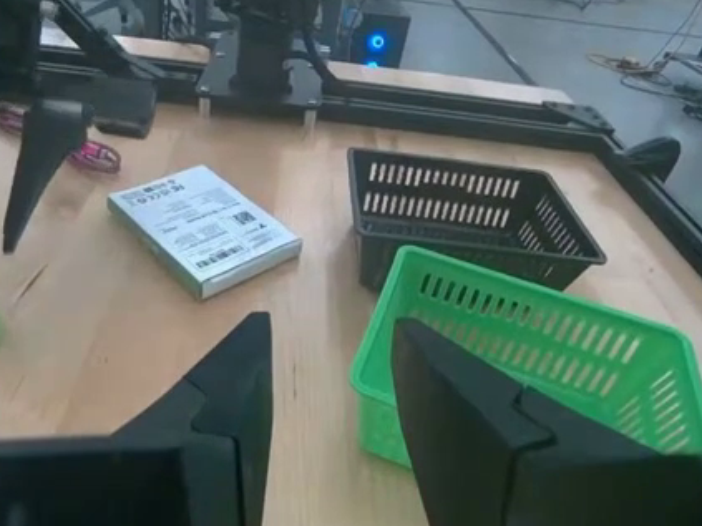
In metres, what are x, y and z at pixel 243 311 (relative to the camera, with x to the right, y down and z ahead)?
(-0.067, 0.030, 0.327)

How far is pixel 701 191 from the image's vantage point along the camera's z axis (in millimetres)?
2654

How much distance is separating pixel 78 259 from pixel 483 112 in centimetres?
45.6

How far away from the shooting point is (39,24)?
0.25 m

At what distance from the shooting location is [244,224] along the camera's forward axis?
371 millimetres

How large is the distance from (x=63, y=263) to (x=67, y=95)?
0.11m

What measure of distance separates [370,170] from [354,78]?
0.29 metres

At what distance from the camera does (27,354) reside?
269 mm

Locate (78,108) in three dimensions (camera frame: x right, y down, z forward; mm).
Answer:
(-142, -81, 267)

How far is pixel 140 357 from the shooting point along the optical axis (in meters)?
0.28

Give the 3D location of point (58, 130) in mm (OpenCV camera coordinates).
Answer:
(-150, -68, 261)

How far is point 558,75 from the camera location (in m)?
3.58

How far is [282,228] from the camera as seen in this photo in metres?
0.38

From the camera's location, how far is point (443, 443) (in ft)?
0.28

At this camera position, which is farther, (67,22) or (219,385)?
(67,22)

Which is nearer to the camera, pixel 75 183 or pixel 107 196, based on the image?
pixel 107 196

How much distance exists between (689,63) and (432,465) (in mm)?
4479

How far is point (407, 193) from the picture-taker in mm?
421

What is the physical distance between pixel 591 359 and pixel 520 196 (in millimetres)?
158

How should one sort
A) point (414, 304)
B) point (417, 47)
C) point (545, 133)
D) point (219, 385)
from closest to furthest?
point (219, 385)
point (414, 304)
point (545, 133)
point (417, 47)

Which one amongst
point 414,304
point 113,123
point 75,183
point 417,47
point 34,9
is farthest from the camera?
point 417,47

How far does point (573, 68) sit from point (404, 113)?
3.67 m
